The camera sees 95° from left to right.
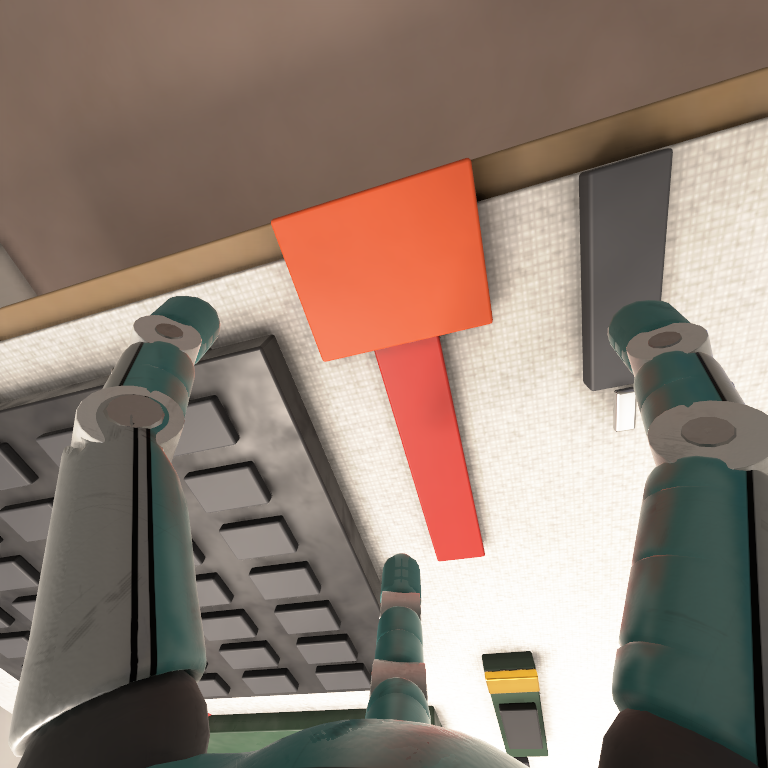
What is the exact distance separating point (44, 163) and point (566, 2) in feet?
3.88

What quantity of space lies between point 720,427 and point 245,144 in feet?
3.26

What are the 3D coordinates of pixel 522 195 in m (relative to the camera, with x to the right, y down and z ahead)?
(0.071, -0.096, 0.180)

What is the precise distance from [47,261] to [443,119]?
108.1cm

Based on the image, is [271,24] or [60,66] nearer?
[271,24]

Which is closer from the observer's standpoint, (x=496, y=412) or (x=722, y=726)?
(x=722, y=726)

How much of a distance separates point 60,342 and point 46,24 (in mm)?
984

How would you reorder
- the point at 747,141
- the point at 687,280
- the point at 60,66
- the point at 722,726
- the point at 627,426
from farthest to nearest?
the point at 60,66, the point at 627,426, the point at 687,280, the point at 747,141, the point at 722,726

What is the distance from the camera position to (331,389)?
9.45 inches

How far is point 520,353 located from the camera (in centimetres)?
21.9

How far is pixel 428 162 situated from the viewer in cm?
79.2

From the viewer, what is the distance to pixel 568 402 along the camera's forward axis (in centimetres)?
23.3

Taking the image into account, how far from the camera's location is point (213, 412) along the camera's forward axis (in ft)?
0.71

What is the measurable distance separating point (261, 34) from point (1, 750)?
5.194ft

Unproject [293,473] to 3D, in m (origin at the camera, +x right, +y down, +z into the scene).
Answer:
(-0.063, 0.062, 0.245)

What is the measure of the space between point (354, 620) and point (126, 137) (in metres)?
1.08

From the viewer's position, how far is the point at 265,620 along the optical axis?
33.3 cm

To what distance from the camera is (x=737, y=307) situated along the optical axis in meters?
0.20

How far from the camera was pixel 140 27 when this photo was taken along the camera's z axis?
0.72 meters

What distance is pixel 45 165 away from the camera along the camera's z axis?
845 millimetres

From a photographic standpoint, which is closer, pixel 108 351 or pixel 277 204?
pixel 108 351

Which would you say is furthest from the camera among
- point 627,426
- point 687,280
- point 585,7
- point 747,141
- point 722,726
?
point 585,7

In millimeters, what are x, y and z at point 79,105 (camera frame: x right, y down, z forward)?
(-678, -620, 785)
